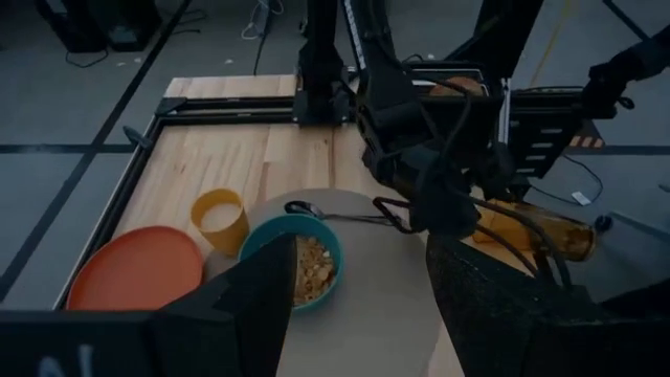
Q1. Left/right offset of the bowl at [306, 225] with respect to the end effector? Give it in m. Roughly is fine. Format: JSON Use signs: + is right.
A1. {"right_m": -0.06}

